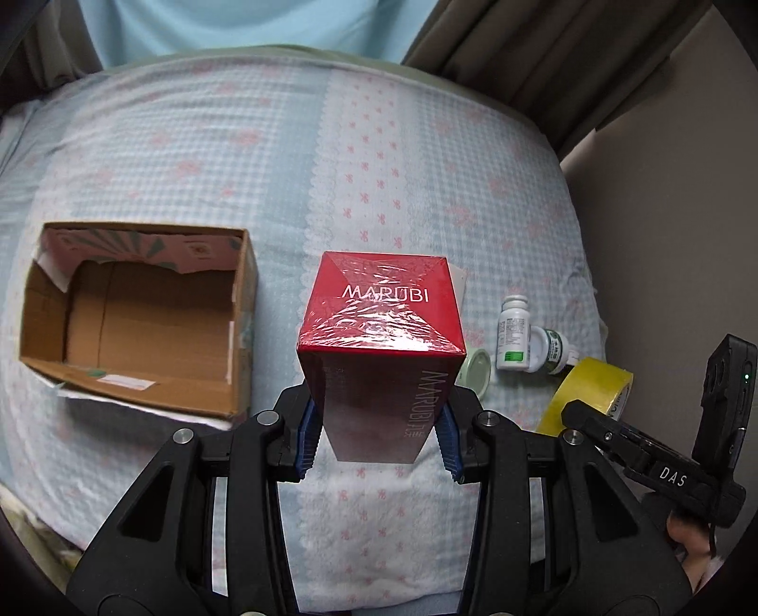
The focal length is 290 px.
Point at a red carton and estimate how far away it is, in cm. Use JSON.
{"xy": [380, 343], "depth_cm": 7.0}
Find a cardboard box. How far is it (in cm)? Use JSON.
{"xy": [138, 315], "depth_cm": 27.2}
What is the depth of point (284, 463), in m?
0.064
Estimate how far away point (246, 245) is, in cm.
24.7
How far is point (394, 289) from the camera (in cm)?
8.4
